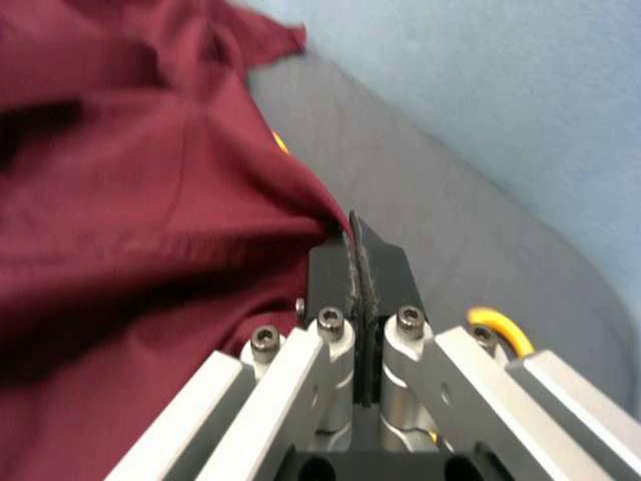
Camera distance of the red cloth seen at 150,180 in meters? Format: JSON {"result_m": 0.22}
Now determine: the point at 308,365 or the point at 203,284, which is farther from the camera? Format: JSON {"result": "point at 203,284"}
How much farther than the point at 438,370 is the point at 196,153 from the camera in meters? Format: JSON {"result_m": 0.15}
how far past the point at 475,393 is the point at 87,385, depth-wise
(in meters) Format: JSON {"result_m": 0.10}
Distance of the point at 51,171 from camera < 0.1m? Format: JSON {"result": false}
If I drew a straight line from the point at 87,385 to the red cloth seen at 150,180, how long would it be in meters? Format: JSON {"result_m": 0.10}
